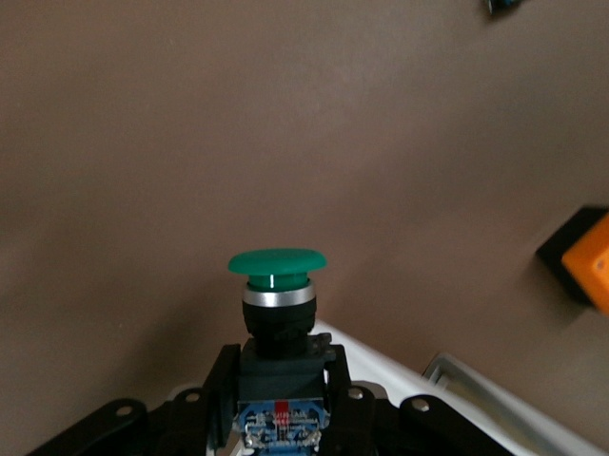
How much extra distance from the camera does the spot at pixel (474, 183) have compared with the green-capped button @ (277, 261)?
My estimate is 21.3cm.
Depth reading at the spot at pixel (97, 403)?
It's 32.4cm away.
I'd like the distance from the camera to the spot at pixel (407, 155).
It's 33.6cm away.
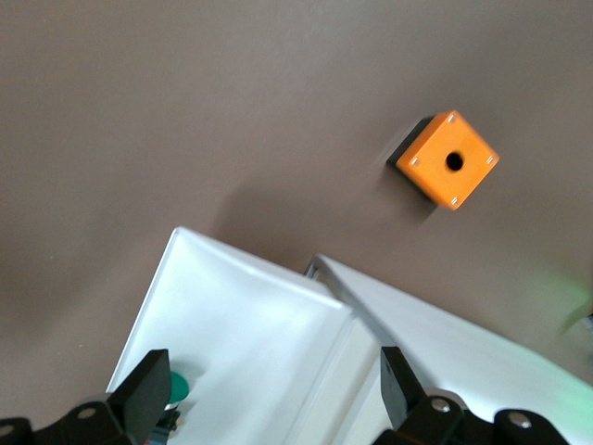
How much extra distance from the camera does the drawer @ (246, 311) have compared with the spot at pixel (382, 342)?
My estimate is 12.8cm.
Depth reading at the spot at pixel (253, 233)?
It's 42.2cm away.
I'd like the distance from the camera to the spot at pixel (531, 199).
It's 46.9cm away.
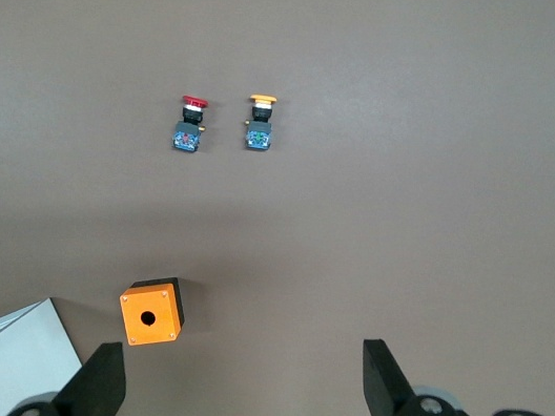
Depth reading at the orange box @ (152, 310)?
It's 59.2cm away.
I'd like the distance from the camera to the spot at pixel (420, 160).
It's 62.7cm away.
